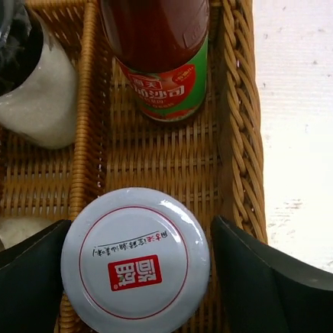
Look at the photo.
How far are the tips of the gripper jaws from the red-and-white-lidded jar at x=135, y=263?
~39 millimetres
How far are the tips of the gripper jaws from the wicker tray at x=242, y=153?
~71 millimetres
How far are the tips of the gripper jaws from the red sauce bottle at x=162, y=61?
~81 millimetres
